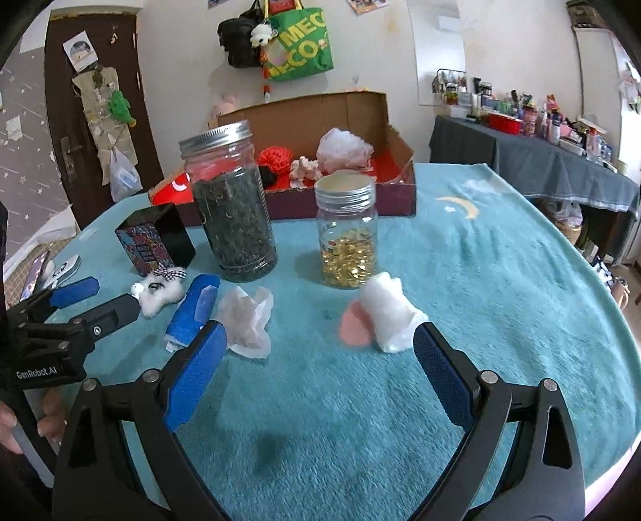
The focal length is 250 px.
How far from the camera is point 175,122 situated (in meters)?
1.285

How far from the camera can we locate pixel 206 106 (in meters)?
1.212

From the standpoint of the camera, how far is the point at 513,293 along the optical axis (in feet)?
0.492

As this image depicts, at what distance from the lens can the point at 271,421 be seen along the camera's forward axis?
108 millimetres

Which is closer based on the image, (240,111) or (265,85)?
(240,111)

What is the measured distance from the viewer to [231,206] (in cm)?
17.0

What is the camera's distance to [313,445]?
9.6 centimetres

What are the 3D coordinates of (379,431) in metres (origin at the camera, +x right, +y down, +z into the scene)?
(0.030, 0.087, 0.098)

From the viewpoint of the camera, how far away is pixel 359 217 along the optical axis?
15.7cm

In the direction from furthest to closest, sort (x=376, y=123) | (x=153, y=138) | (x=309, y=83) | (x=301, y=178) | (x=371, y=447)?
(x=153, y=138) → (x=309, y=83) → (x=376, y=123) → (x=301, y=178) → (x=371, y=447)

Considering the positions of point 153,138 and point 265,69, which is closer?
point 265,69

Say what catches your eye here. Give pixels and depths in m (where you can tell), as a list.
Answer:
- cardboard box (396,136)
- crumpled white wad (246,316): 0.153 m
- fluffy white bunny scrunchie (162,294): 0.187 m
- blue tube (192,310): 0.163 m
- patterned box (154,238): 0.198 m

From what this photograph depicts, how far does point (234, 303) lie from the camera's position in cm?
17.0

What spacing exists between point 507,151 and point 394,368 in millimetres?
791

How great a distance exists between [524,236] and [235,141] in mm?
299

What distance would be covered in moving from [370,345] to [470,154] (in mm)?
905

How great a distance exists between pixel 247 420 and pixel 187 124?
1.723 metres

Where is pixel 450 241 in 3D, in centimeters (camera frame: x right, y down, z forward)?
(13.0, -1.4, 21.8)
